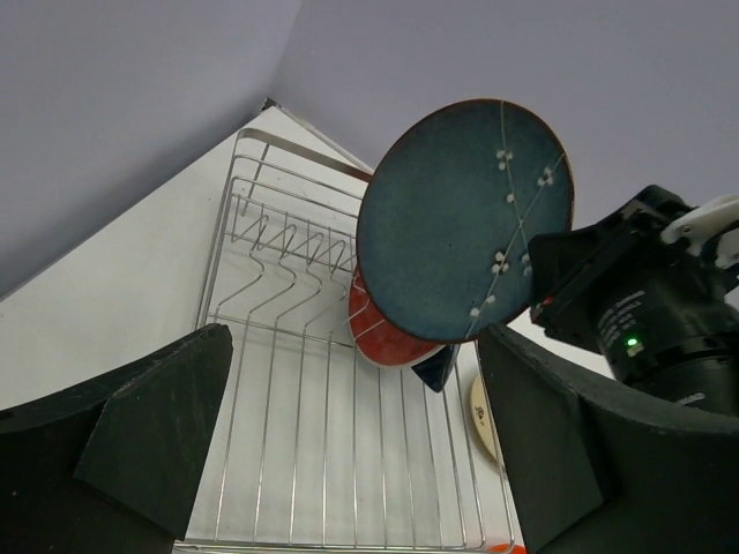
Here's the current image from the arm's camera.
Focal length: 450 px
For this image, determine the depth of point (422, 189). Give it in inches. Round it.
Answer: 16 in
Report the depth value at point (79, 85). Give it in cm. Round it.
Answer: 35 cm
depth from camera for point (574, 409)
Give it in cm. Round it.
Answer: 8 cm
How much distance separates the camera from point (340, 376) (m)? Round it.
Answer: 0.48 m
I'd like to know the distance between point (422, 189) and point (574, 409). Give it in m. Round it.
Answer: 0.33 m
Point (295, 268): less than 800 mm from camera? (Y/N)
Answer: Y
